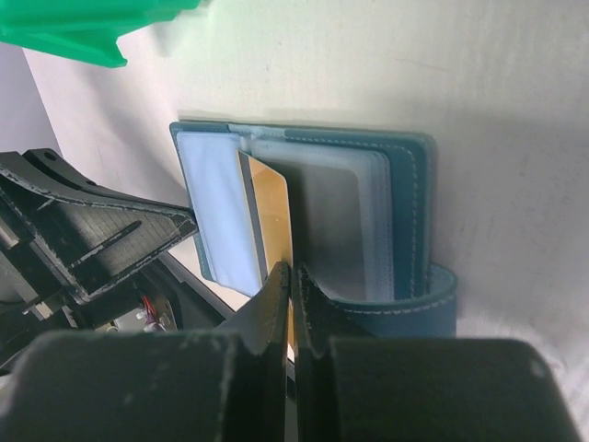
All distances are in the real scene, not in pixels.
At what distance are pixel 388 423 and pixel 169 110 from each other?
8.51 inches

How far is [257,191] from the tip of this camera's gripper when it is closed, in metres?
0.04

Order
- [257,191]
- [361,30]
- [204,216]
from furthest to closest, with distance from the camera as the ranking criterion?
[204,216]
[257,191]
[361,30]

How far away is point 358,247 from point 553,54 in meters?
0.08

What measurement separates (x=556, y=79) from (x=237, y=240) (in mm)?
144

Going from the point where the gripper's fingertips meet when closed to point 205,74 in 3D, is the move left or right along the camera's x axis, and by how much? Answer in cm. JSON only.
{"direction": "left", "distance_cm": 4.1}

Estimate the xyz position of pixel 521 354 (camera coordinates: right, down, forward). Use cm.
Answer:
(2.1, 1.2, 3.3)

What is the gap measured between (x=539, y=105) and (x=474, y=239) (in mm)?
38

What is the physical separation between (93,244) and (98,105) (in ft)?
0.52

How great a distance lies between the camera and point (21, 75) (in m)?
0.51

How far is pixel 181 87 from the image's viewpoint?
0.19m

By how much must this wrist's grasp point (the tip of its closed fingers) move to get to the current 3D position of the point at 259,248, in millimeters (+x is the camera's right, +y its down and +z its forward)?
(-16, -7, 18)

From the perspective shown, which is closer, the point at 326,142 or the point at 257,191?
the point at 326,142

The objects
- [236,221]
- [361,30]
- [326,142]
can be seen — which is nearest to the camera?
[361,30]

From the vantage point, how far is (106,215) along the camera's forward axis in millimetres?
218

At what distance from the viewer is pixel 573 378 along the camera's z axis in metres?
0.10

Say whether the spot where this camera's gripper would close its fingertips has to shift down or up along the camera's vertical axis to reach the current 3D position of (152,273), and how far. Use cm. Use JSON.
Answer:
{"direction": "down", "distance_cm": 3.0}

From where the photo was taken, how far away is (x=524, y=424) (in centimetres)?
2.9

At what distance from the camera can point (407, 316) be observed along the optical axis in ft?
0.35

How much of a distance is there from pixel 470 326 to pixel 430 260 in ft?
0.08

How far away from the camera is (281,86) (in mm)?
134

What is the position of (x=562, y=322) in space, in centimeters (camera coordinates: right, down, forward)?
(6.8, 2.5, 9.1)

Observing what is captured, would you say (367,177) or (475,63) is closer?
(475,63)

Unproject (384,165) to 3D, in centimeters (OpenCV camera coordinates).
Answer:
(2.7, -1.8, 10.7)

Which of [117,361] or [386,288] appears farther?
[386,288]

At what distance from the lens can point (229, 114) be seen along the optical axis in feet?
0.55

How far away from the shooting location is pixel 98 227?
0.22 m
